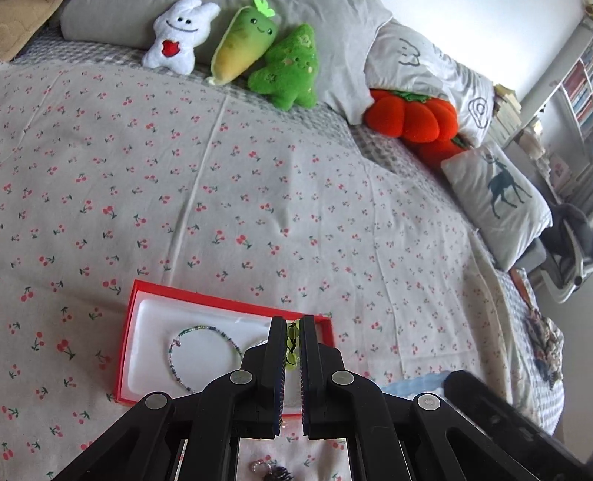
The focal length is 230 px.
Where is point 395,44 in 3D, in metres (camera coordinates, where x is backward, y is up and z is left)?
(-0.686, 0.693, -0.334)

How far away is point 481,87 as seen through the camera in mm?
814

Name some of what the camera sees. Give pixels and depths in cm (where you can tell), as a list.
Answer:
- thin multicolour bead bracelet (178, 340)
- red jewelry box (128, 333): 16.5 cm
- orange pumpkin cushion (411, 118): 69.1 cm
- green bead bracelet (293, 357)

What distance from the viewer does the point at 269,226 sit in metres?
0.345

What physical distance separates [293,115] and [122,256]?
0.476m

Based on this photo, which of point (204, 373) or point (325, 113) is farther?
point (325, 113)

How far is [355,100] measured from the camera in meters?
0.689

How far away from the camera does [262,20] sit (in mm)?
421

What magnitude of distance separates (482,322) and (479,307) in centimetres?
3.8

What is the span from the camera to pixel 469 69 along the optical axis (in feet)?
2.663

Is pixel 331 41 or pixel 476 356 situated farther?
pixel 331 41

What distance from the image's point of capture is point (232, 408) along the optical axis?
0.064 metres

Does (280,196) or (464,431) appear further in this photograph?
(280,196)

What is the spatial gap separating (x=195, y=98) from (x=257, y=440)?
46.0cm

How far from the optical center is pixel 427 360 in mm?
349

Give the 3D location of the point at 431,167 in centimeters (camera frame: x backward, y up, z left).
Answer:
(-78.2, 26.6, -43.7)

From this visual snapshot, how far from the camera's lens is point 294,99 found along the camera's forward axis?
0.560 metres

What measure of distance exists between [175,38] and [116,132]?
0.280 metres
